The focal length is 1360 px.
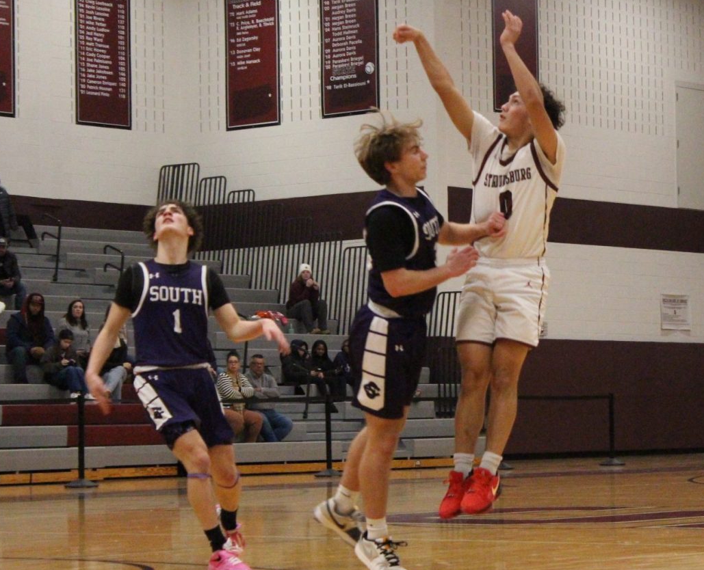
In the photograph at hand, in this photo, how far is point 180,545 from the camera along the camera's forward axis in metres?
7.68

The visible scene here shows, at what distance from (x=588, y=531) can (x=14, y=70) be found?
1499 cm

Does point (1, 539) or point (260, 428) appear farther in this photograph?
point (260, 428)

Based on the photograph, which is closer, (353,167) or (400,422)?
(400,422)

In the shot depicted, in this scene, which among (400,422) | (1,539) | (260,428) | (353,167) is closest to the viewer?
(400,422)

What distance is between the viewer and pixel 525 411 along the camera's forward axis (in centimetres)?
2013

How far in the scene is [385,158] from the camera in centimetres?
609

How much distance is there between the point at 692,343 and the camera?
73.1ft

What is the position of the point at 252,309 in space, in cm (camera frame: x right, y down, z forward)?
(-143, 36, 1954)

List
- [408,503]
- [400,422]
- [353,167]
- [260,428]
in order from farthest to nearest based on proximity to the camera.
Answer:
[353,167]
[260,428]
[408,503]
[400,422]

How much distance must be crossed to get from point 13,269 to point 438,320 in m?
6.07

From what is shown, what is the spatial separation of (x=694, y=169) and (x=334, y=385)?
823cm

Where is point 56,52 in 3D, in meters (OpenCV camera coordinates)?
(-4.57, -3.60, 20.97)

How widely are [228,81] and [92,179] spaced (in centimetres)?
263

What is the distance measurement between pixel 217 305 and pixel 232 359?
31.9 feet

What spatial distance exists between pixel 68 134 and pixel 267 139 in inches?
122

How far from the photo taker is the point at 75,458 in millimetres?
14860

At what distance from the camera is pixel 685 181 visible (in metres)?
22.4

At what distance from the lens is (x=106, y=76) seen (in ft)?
70.1

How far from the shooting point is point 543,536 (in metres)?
7.67

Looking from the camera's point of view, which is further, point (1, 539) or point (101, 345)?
point (1, 539)

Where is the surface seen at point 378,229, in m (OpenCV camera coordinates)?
(0.12, -0.24, 5.92)

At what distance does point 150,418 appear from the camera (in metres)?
6.32
